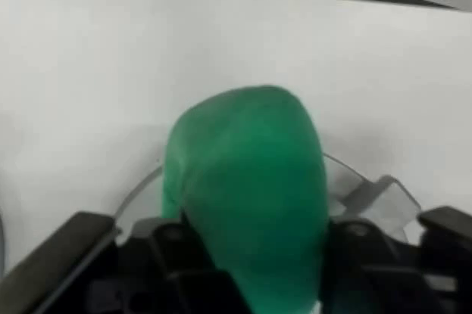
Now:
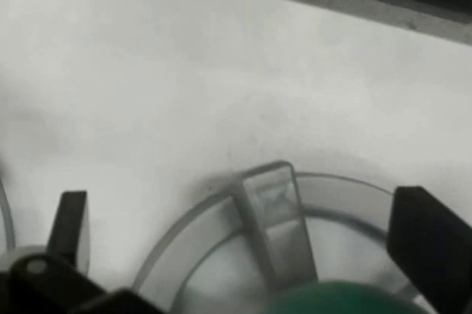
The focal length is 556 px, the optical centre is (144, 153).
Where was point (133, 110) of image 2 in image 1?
[83, 103]
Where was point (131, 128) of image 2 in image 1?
[82, 118]
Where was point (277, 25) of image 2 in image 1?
[202, 12]
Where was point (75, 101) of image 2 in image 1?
[33, 101]
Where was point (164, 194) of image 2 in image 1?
[116, 171]
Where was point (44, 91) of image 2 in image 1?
[6, 95]
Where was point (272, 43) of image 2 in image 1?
[198, 29]
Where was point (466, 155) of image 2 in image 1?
[386, 109]
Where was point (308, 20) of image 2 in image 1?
[230, 3]
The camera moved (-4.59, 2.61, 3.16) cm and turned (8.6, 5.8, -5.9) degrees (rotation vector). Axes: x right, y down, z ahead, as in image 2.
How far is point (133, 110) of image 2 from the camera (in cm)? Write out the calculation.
In image 1: (83, 103)
Lens distortion: small
Corrected for the turn = (83, 103) rotated by (-8.6, -5.8, 5.9) degrees = (27, 177)
Shift in x = 27 − 133 = -106 px
Pixels from centre = 27 − 144 = -117 px
Depth = (focal length × move right − pixels from centre × move ahead) ÷ shift = (556 × (-4.59) − (-117) × 3.16) ÷ (-106) = (-2552.04 − (-369.72)) ÷ (-106) = -2182.32 ÷ (-106) = 20.6 cm
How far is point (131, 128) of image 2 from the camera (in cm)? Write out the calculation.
In image 1: (82, 118)
Lens distortion: small
Corrected for the turn = (82, 118) rotated by (-8.6, -5.8, 5.9) degrees = (24, 192)
Shift in x = 24 − 131 = -107 px
Pixels from centre = 24 − 144 = -120 px
Depth = (focal length × move right − pixels from centre × move ahead) ÷ shift = (556 × (-4.59) − (-120) × 3.16) ÷ (-107) = (-2552.04 − (-379.2)) ÷ (-107) = -2172.84 ÷ (-107) = 20.3 cm
